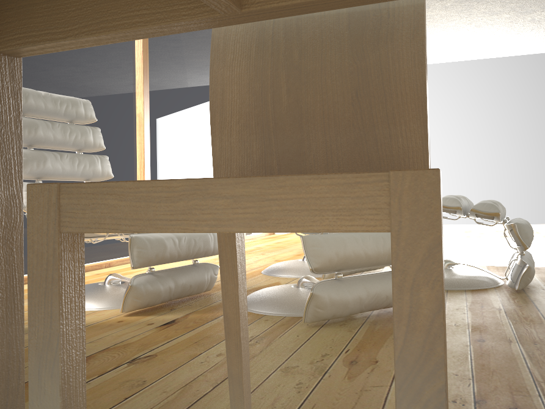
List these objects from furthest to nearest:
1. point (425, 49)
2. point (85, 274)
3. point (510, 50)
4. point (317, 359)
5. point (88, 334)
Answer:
point (510, 50) → point (85, 274) → point (88, 334) → point (317, 359) → point (425, 49)

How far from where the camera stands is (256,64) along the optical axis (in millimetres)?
883

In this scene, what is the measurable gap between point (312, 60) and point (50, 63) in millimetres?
2736

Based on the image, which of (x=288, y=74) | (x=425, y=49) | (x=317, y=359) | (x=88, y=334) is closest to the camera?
(x=425, y=49)

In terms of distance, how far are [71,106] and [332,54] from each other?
2.16 meters

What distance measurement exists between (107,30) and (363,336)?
1.25 metres

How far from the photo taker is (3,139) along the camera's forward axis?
75cm

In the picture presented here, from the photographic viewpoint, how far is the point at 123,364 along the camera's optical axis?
56.3 inches

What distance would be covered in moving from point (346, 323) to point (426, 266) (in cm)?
145

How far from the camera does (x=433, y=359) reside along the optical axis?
1.40 ft

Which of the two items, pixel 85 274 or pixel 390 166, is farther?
pixel 85 274

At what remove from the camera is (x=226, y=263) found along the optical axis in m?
0.93

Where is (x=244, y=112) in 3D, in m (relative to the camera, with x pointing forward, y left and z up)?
(0.89, 0.05, 0.15)

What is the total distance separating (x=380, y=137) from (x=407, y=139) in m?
0.04

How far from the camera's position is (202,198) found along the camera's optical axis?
1.61 ft

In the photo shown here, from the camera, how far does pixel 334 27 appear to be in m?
0.85

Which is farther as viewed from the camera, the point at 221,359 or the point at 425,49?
the point at 221,359

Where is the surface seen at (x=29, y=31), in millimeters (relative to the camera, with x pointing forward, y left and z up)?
(718, 323, 230)

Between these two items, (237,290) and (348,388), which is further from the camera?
(348,388)

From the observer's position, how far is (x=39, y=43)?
2.34ft

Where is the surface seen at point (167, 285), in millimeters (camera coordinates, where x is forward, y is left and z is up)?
(2149, 412, -316)

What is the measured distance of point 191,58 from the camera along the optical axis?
15.8 ft

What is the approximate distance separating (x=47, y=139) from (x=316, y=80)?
2.00m
